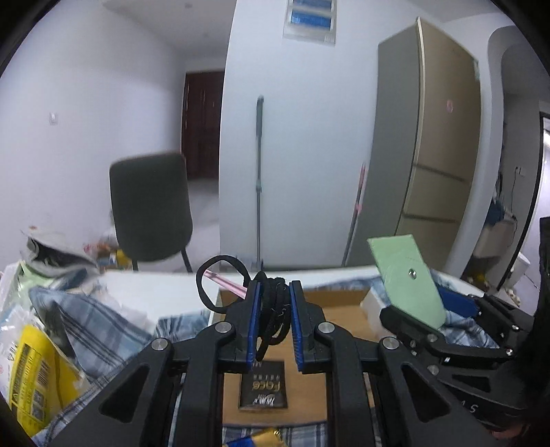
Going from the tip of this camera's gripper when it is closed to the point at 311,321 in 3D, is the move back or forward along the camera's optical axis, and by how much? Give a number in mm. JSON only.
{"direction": "back", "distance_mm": 47}

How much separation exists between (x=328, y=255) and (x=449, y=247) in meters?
0.890

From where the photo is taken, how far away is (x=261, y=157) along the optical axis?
3.972ft

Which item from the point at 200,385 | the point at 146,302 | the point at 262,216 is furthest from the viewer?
the point at 262,216

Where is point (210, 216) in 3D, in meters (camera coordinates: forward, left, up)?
(2.544, 0.794, 0.189)

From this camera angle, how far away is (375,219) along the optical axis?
1.186 metres

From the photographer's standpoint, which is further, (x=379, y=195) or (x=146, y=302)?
(x=379, y=195)

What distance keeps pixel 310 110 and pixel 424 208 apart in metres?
0.839

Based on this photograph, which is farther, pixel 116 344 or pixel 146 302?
pixel 146 302

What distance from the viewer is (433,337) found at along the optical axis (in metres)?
0.088

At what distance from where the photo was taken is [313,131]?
3.770 feet

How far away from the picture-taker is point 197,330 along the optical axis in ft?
0.811

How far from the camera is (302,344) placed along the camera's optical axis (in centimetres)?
7.0

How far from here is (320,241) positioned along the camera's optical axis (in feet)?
4.864

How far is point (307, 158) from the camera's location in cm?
122.2

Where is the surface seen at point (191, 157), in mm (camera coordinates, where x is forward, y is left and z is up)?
(3611, 1574, 1414)

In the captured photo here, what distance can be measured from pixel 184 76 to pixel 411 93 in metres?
3.892

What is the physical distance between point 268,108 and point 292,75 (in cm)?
26.1

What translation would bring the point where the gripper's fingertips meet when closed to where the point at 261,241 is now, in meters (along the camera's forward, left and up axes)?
(1.328, 0.089, -0.031)

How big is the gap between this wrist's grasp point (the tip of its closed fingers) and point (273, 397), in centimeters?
14.1

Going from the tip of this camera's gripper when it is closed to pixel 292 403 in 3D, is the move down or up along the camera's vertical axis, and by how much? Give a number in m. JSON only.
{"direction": "down", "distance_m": 0.157}

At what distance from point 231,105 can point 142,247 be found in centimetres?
92.1

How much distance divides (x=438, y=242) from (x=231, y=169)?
132.4cm

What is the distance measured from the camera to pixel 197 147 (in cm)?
353.2

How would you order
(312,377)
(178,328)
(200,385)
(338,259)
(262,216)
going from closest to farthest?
(200,385), (312,377), (178,328), (262,216), (338,259)

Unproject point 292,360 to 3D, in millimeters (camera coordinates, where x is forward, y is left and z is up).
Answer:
(233, -23, -164)

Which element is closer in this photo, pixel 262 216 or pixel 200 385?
pixel 200 385
